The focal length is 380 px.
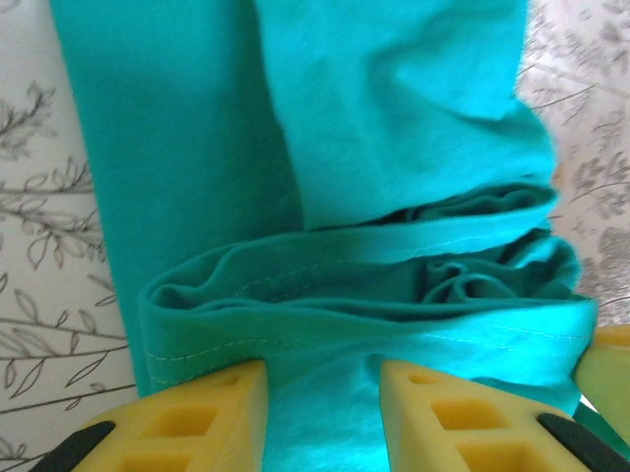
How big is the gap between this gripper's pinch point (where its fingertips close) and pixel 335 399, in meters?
0.007

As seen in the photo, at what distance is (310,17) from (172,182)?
0.156 feet

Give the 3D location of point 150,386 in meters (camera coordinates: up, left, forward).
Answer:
(-0.034, 0.038, 0.087)

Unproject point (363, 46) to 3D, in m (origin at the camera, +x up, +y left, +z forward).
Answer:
(0.044, -0.011, 0.089)

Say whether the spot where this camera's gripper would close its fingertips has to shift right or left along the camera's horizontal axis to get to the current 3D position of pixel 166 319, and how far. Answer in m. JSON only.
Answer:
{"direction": "left", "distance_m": 0.032}

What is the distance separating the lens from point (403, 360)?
0.291ft

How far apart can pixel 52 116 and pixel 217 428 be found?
2.86 inches

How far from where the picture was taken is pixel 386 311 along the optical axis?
0.291 ft

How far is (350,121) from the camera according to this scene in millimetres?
83

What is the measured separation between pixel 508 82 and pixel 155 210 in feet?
0.30

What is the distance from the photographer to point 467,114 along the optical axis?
3.63 inches

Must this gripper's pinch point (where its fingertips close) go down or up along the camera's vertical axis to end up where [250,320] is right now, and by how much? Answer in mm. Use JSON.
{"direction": "up", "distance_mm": 17}

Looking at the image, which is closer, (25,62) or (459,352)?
(25,62)

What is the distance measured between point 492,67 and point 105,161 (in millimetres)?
93

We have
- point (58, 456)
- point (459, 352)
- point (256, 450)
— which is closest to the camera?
point (58, 456)

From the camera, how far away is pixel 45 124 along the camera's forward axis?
0.265 feet

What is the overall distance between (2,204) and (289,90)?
6.3cm

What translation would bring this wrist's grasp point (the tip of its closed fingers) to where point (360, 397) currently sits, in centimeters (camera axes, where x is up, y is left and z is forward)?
(-0.7, -0.9, 0.4)

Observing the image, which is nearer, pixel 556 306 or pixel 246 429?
pixel 246 429

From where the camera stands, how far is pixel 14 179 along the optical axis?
0.08 metres

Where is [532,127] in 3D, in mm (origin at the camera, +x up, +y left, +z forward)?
(28, -55, 98)

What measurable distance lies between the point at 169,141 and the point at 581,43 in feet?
0.73

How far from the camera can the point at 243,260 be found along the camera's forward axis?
0.275 ft

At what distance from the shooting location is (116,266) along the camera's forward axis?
84 mm

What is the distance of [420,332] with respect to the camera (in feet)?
0.30

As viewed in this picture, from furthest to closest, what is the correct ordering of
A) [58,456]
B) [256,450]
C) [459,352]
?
1. [459,352]
2. [256,450]
3. [58,456]

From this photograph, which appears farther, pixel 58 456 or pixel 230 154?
pixel 230 154
